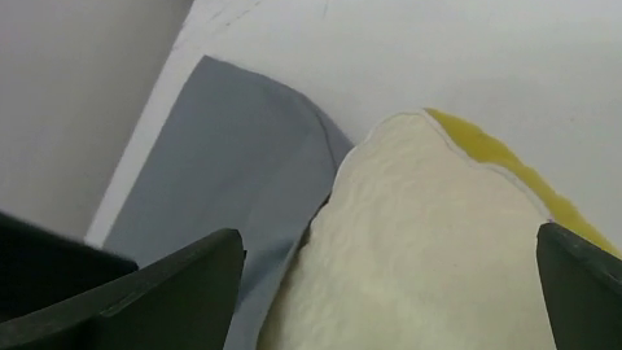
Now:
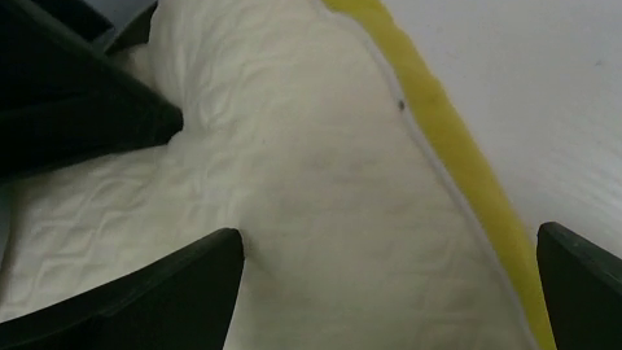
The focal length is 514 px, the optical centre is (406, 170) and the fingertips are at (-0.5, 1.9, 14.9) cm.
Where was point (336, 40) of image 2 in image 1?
[490, 181]
